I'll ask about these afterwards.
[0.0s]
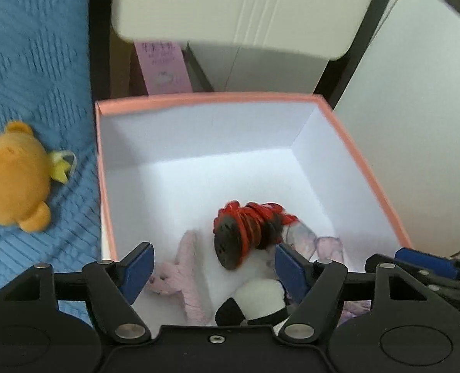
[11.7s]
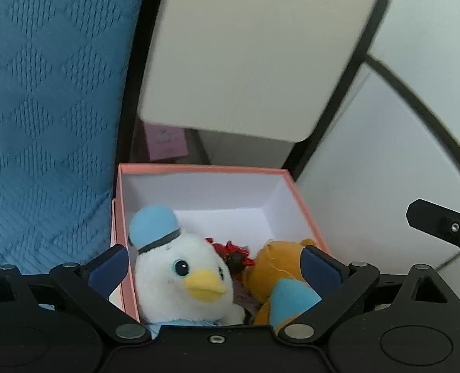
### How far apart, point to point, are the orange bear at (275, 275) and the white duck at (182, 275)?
18.7cm

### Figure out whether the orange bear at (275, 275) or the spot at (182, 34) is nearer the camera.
the spot at (182, 34)

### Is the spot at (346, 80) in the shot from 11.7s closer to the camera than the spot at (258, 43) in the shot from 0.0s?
no

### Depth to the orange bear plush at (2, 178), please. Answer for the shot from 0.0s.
27.3cm

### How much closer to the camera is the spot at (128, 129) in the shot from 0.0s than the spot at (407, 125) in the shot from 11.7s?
6.4cm

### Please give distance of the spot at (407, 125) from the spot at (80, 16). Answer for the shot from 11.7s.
52.4cm

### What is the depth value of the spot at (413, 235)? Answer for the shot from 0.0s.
37.2cm

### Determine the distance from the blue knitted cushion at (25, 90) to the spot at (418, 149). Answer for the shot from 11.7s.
63.9cm

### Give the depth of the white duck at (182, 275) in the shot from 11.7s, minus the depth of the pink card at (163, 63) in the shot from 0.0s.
-54.9cm

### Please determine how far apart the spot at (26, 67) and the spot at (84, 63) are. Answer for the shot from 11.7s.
10.2cm

